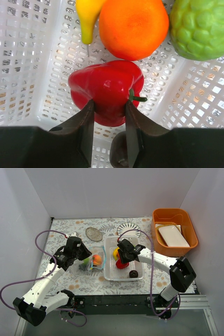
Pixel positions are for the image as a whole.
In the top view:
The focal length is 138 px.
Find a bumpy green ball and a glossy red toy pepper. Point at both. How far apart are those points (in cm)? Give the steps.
Bumpy green ball: at (198, 24), depth ≈ 11.9 cm
Glossy red toy pepper: at (105, 87), depth ≈ 12.9 cm
Difference across the image ≈ 9.9 cm
Depth difference = 12.9 - 11.9 = 1.0 cm
Straight-line distance = sqrt(difference across the image^2 + depth difference^2) = sqrt(9.9^2 + 1.0^2) = 10.0 cm
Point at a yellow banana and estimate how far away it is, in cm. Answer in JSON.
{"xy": [87, 15], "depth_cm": 15.5}
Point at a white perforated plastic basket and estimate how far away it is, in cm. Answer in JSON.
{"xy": [28, 52], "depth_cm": 16.9}
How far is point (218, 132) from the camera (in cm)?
3.3
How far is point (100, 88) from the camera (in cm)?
13.1
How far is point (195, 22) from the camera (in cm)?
11.9
